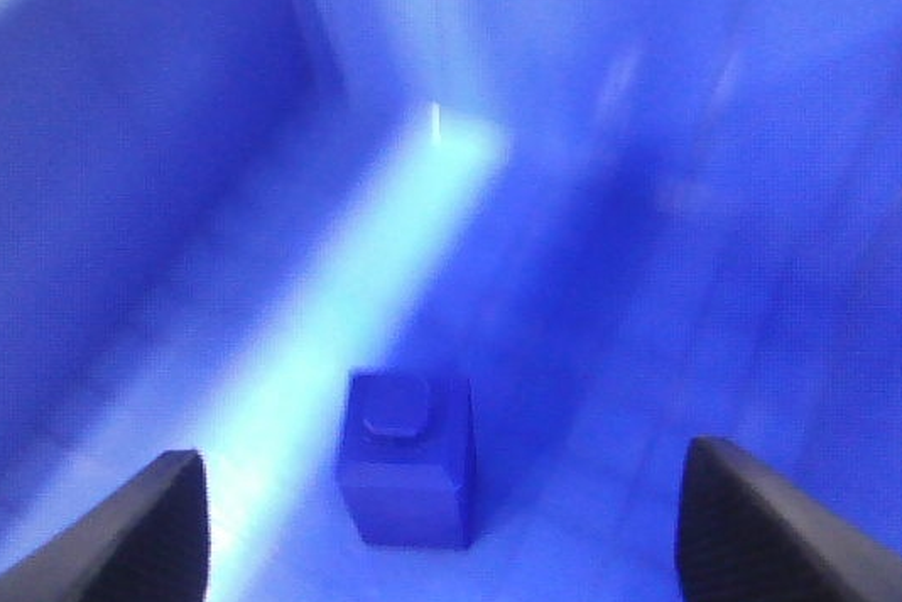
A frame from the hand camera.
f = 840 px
breadth of the block at <404, 464>: 50 millimetres.
